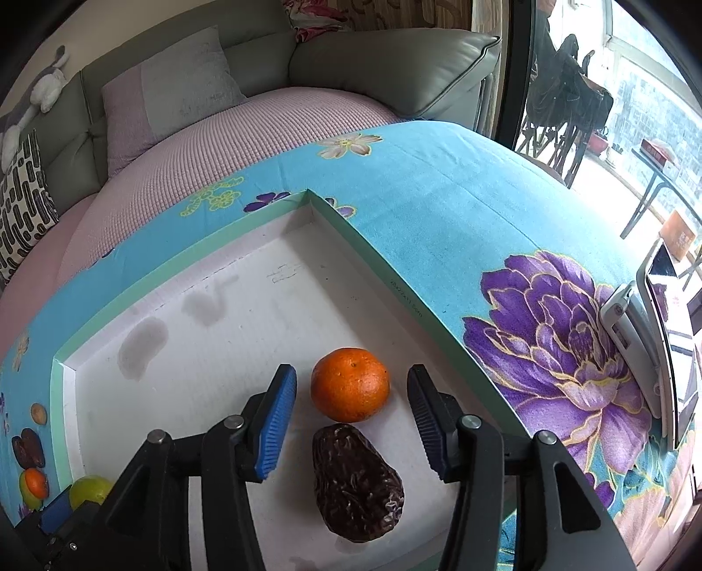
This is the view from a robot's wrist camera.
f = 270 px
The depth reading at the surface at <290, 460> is 11.6 centimeters.
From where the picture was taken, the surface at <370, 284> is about 16.8 centimeters away.
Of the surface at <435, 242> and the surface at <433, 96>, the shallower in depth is the surface at <435, 242>.
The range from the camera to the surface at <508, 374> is 12.9 centimeters.
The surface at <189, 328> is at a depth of 16.4 centimeters.
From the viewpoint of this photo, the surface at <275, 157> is 28.7 centimeters away.
